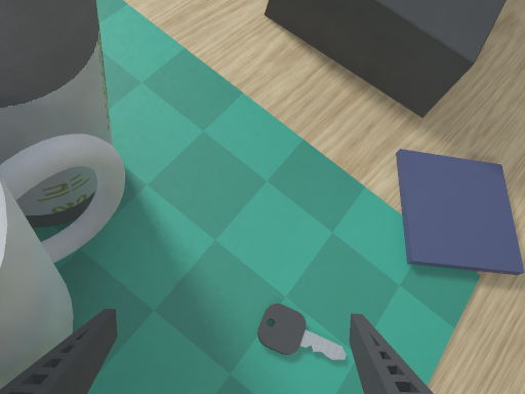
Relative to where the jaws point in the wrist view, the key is 3 cm down.
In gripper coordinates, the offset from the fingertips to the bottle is 5 cm left, 8 cm up and 1 cm back.
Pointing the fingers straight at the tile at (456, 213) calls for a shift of 12 cm right and 1 cm up.
